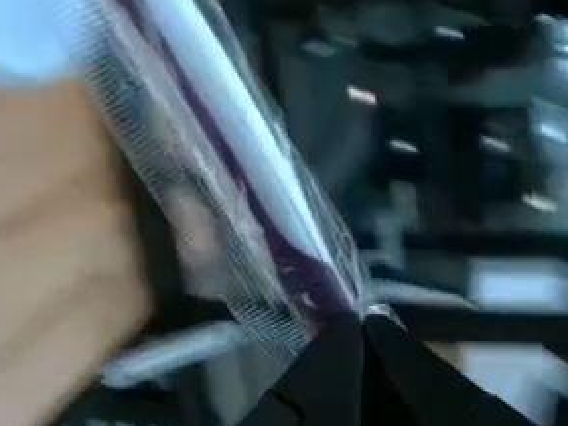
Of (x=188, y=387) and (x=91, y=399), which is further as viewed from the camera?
(x=188, y=387)

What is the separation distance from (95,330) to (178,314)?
0.110 meters

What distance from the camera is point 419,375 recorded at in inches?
3.13

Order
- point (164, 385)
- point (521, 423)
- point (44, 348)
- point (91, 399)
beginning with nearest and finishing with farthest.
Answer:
point (521, 423), point (44, 348), point (91, 399), point (164, 385)

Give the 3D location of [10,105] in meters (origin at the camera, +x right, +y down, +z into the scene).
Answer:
(-0.229, -0.090, 0.541)

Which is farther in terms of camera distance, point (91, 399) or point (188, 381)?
point (188, 381)

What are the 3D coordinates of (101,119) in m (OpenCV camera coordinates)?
(-0.189, -0.097, 0.667)

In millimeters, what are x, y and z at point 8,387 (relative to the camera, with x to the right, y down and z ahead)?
(-230, 146, 533)

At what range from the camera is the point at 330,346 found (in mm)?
90

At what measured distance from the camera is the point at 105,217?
0.668 metres

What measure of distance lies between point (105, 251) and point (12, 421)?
193 mm

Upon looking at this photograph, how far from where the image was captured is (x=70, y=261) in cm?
61.3

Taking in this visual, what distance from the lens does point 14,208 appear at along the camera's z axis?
543 mm

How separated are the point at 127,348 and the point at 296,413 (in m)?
0.666

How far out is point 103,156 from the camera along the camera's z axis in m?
0.666

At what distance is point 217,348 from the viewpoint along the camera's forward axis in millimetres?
711

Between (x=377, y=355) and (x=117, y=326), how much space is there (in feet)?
2.084

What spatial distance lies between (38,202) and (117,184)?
0.422 ft

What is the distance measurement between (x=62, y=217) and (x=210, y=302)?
8.05 inches

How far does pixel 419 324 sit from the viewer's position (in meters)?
0.640

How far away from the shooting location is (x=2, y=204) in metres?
0.530

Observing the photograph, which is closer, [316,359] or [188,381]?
[316,359]

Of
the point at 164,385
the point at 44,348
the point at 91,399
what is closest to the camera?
the point at 44,348
